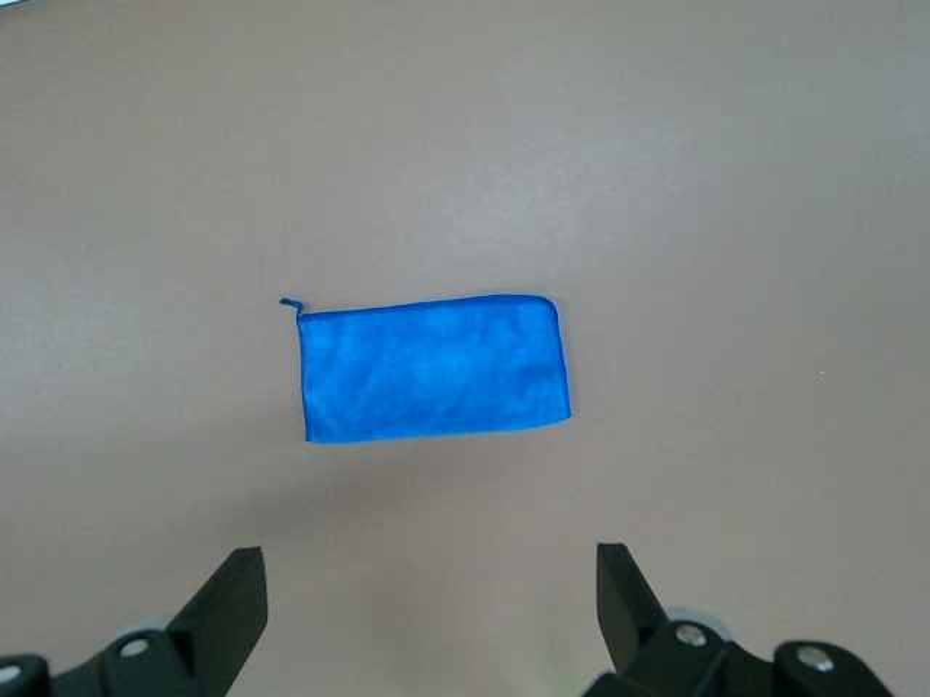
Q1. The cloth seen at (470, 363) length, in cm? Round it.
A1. 29 cm.

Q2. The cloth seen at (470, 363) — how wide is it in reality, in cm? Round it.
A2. Roughly 15 cm.

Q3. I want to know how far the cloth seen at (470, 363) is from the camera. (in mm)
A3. Maybe 626 mm.

